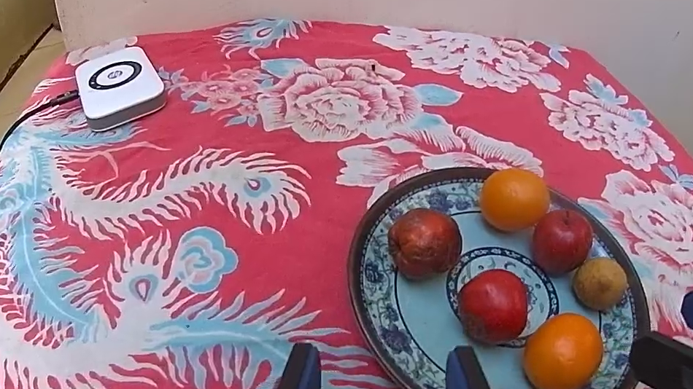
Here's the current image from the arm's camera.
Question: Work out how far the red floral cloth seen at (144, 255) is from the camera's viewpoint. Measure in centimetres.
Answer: 19.6cm

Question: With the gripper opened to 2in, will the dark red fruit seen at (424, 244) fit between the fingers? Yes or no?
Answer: yes

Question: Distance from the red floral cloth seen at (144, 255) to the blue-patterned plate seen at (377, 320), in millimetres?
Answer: 117mm

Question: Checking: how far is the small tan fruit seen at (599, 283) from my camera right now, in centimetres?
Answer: 18.8cm

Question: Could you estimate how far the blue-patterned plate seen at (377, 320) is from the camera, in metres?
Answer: 0.180m

